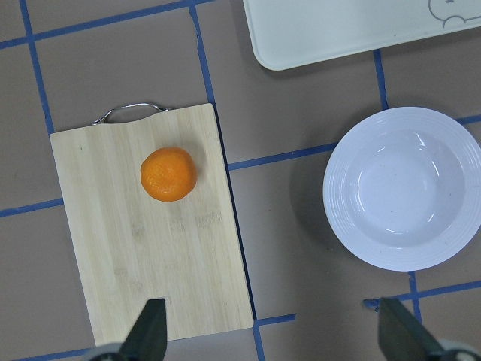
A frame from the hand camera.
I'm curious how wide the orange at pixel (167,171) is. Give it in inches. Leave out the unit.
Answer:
2.7
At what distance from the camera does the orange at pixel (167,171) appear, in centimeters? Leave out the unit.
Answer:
43.0
